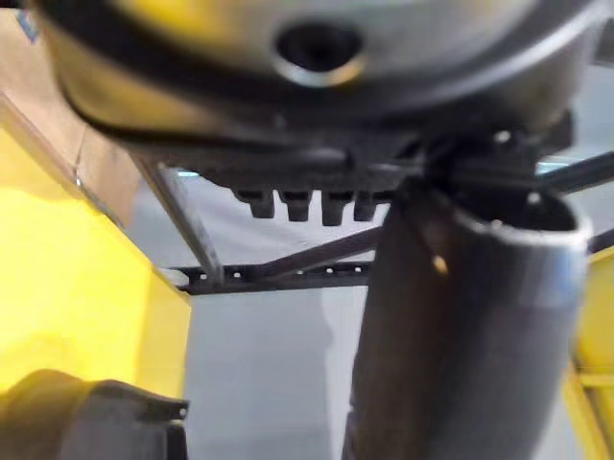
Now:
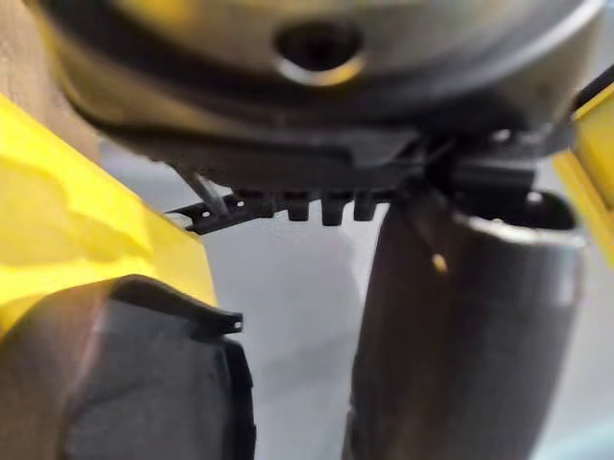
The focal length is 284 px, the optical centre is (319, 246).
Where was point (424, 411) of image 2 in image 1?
on the gripper
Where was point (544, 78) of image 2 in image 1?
on the gripper
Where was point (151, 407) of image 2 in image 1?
out of view
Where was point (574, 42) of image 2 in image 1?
on the gripper
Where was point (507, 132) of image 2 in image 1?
on the gripper
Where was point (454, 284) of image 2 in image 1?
on the gripper
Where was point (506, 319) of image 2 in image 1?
on the gripper
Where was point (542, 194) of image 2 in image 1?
on the gripper
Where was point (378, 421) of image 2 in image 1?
on the gripper
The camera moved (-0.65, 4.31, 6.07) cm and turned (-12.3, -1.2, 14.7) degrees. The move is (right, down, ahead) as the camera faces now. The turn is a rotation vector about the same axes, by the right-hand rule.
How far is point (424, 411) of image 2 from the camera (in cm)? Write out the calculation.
In image 1: it moves with the camera, so can't triangulate
Depth ≈ 5.1 cm
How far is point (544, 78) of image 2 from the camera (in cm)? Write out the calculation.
In image 1: it moves with the camera, so can't triangulate
Depth ≈ 4.2 cm
